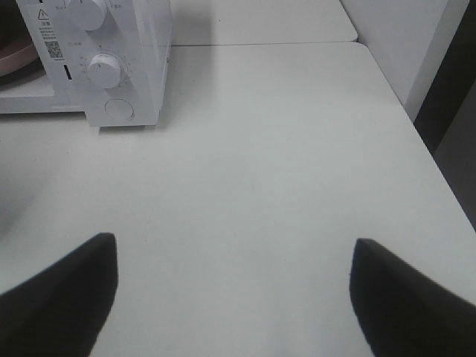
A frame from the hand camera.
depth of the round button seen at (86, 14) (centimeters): 38
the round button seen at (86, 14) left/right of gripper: left
